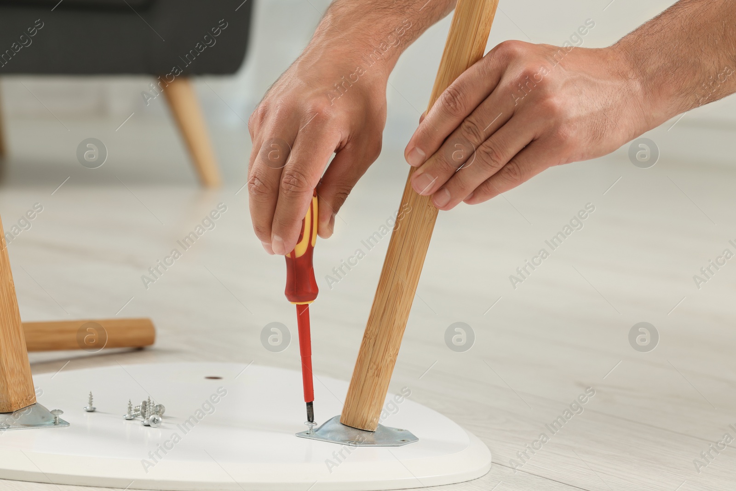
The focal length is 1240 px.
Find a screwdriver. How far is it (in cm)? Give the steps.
Location: (305, 297)
Edge pixels: (311, 427), (313, 193)
Span in pixels = √((313 - 311)² + (427 - 193)²) = 234 px
Actual span ≈ 14.4 cm
Depth = focal length × actual span / span in pixels = 1240 × 14.4 / 234 = 76.3 cm
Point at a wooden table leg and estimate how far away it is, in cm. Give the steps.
Location: (88, 334)
Edge pixels: (25, 337), (155, 332)
Span in pixels = √((155 - 25)² + (337 - 332)²) = 130 px
Actual span ≈ 10.5 cm
Depth = focal length × actual span / span in pixels = 1240 × 10.5 / 130 = 100.2 cm
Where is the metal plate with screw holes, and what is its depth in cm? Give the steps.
Location: (359, 436)
Edge pixels: (298, 433), (417, 439)
Span in pixels = √((417 - 298)² + (439 - 433)²) = 119 px
Actual span ≈ 7.6 cm
Depth = focal length × actual span / span in pixels = 1240 × 7.6 / 119 = 79.2 cm
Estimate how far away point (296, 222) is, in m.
0.743
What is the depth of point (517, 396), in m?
0.928
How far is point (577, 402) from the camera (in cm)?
91.7
